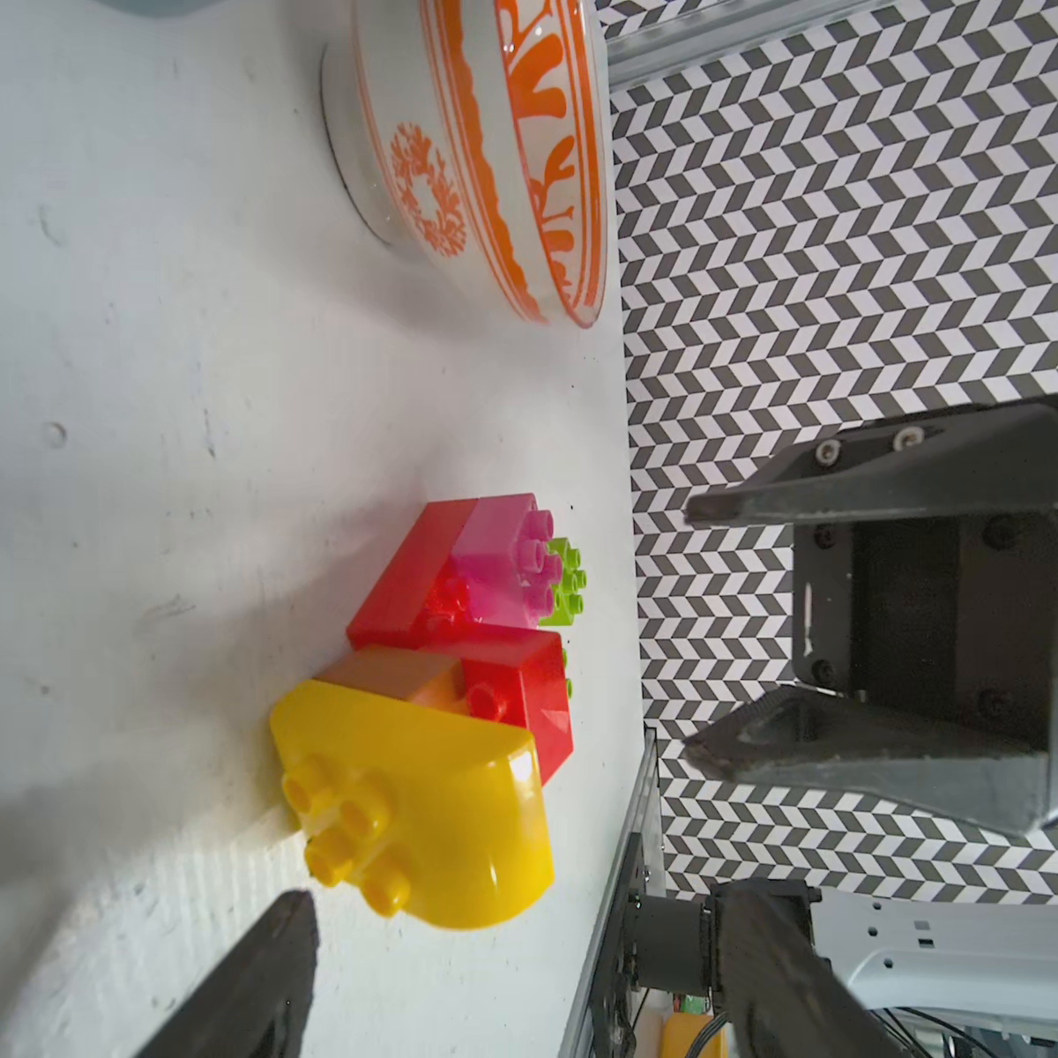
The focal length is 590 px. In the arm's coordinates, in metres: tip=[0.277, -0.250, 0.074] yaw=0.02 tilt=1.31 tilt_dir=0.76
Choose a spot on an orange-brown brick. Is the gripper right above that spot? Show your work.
Orange-brown brick: at (396, 678)
Where the gripper would land: (208, 874)
Offset right in the image ≈ 0.024 m
Offset up in the image ≈ 0.036 m
Image right, in the arm's axes = (cos(yaw), sin(yaw)) = (cos(0.02), sin(0.02)) = (1.000, 0.020)
Image up, in the arm's axes = (-sin(yaw), cos(yaw)) = (-0.020, 1.000)
Move = offset right * image right + offset up * image up = 0.024 * (1.000, 0.020) + 0.036 * (-0.020, 1.000) = (0.023, 0.036) m
New position = tip + move = (0.277, -0.250) + (0.023, 0.036) = (0.300, -0.214) m
Distance to move = sqrt(0.023^2 + 0.036^2) = 0.043 m
Lined up (within 0.02 m)? 0.043 >= 0.02, so no
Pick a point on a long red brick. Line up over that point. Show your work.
Long red brick: at (407, 576)
Where the gripper would land: (208, 874)
Offset right in the image ≈ 0.052 m
Offset up in the image ≈ 0.066 m
Image right, in the arm's axes = (cos(yaw), sin(yaw)) = (cos(0.02), sin(0.02)) = (1.000, 0.020)
Image up, in the arm's axes = (-sin(yaw), cos(yaw)) = (-0.020, 1.000)
Move = offset right * image right + offset up * image up = 0.052 * (1.000, 0.020) + 0.066 * (-0.020, 1.000) = (0.051, 0.067) m
New position = tip + move = (0.277, -0.250) + (0.051, 0.067) = (0.328, -0.183) m
Distance to move = sqrt(0.051^2 + 0.067^2) = 0.084 m
Lined up before the move (within 0.02 m)? 0.084 >= 0.02, so no
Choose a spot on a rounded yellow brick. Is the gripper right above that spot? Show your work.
Rounded yellow brick: at (415, 808)
Where the gripper would land: (208, 874)
Offset right in the image ≈ 0.004 m
Offset up in the image ≈ 0.013 m
Image right, in the arm's axes = (cos(yaw), sin(yaw)) = (cos(0.02), sin(0.02)) = (1.000, 0.020)
Image up, in the arm's axes = (-sin(yaw), cos(yaw)) = (-0.020, 1.000)
Move = offset right * image right + offset up * image up = 0.004 * (1.000, 0.020) + 0.013 * (-0.020, 1.000) = (0.004, 0.013) m
New position = tip + move = (0.277, -0.250) + (0.004, 0.013) = (0.281, -0.237) m
Distance to move = sqrt(0.004^2 + 0.013^2) = 0.014 m
Lined up (within 0.02 m)? 0.014 < 0.02, so yes
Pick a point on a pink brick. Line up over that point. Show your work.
Pink brick: at (506, 560)
Where the gripper would land: (208, 874)
Offset right in the image ≈ 0.060 m
Offset up in the image ≈ 0.070 m
Image right, in the arm's axes = (cos(yaw), sin(yaw)) = (cos(0.02), sin(0.02)) = (1.000, 0.020)
Image up, in the arm's axes = (-sin(yaw), cos(yaw)) = (-0.020, 1.000)
Move = offset right * image right + offset up * image up = 0.060 * (1.000, 0.020) + 0.070 * (-0.020, 1.000) = (0.059, 0.071) m
New position = tip + move = (0.277, -0.250) + (0.059, 0.071) = (0.336, -0.179) m
Distance to move = sqrt(0.059^2 + 0.071^2) = 0.092 m
Lined up before the move (within 0.02 m)? 0.092 >= 0.02, so no
